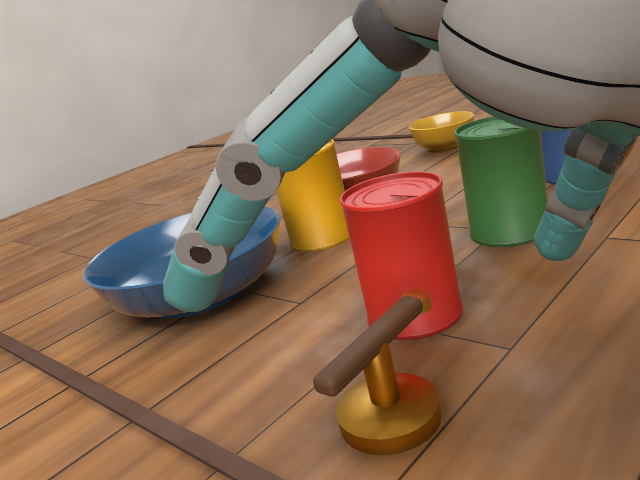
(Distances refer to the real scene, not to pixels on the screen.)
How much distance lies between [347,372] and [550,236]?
119 millimetres

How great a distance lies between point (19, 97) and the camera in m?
1.577

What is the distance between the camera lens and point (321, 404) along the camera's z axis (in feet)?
1.147

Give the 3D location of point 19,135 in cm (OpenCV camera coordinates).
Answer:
(-79.9, -27.8, 158.4)

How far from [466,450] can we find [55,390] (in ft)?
1.004

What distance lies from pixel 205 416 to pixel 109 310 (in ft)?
0.777

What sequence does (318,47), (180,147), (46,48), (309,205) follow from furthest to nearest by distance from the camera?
(180,147) > (46,48) > (309,205) > (318,47)

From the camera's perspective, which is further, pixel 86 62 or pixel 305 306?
pixel 86 62

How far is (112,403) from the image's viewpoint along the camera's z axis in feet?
1.304

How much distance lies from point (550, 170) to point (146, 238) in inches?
16.22

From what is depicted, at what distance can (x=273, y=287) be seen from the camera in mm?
522

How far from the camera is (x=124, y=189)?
108.2cm

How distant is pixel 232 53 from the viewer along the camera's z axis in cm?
206.5

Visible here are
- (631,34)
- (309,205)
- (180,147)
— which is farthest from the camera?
(180,147)

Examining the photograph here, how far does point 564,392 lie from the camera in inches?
12.25

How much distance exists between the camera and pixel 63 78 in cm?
165.6

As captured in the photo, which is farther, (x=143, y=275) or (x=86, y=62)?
(x=86, y=62)

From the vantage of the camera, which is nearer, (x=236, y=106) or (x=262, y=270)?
(x=262, y=270)

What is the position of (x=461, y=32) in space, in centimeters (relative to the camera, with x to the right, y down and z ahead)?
(2.8, -4.1, 11.7)

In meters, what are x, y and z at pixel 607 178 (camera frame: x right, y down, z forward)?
(0.123, -0.026, 0.255)

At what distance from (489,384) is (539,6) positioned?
0.861 feet

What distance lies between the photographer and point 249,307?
1.626ft

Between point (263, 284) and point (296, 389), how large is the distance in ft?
0.577
